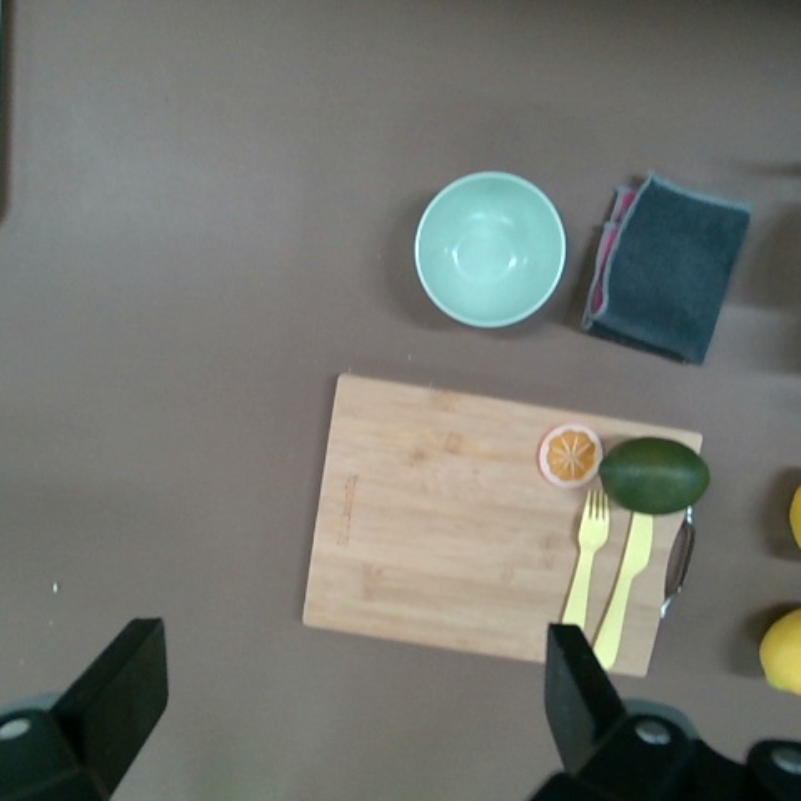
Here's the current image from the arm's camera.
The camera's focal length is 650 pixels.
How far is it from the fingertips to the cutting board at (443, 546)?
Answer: 43.5 centimeters
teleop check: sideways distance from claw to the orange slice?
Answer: right: 16.1 centimeters
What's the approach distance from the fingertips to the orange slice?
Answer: 40.5 centimeters
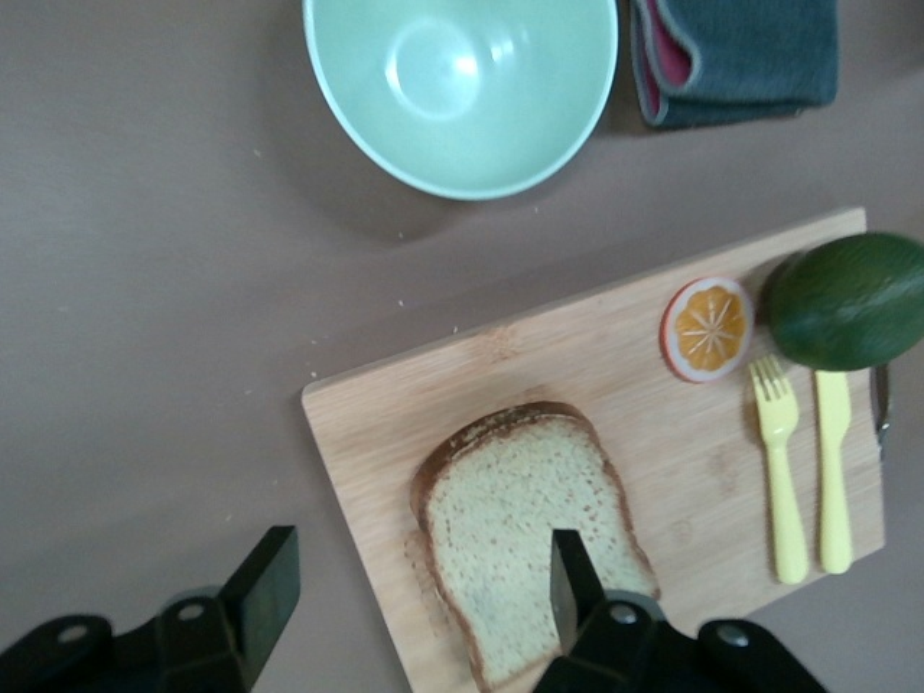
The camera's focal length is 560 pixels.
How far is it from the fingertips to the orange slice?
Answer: 21.1 centimeters
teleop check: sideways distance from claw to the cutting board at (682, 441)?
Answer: right: 13.6 centimeters
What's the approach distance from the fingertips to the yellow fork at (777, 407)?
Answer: 15.5 centimeters
